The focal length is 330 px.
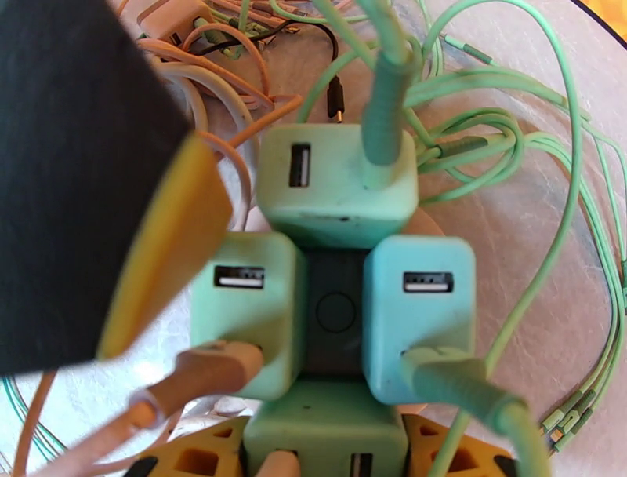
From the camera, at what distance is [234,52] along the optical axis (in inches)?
6.36

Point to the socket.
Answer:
(335, 314)

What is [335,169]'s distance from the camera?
0.075 metres

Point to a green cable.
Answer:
[384,95]

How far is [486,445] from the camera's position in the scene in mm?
65

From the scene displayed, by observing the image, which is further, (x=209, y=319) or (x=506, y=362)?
(x=506, y=362)

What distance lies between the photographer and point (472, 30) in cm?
16.3

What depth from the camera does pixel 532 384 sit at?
0.446 feet

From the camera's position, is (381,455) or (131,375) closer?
(381,455)

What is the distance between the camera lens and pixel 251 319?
0.071 m

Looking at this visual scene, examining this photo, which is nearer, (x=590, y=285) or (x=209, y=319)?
(x=209, y=319)

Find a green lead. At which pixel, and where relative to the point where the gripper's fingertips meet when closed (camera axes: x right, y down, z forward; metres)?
(458, 389), offset (0.019, -0.028, -0.045)

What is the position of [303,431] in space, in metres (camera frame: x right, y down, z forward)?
(-0.004, 0.039, 0.065)

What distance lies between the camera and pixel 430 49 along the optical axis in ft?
0.517

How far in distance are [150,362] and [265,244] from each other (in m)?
0.118

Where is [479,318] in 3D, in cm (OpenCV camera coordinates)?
(7.4, 3.0, 14.2)

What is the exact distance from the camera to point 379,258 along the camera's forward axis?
2.83 inches

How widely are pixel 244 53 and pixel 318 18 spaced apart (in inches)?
1.97

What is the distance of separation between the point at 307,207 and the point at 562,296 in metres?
0.152

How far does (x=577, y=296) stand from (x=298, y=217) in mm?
164

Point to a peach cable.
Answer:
(212,373)
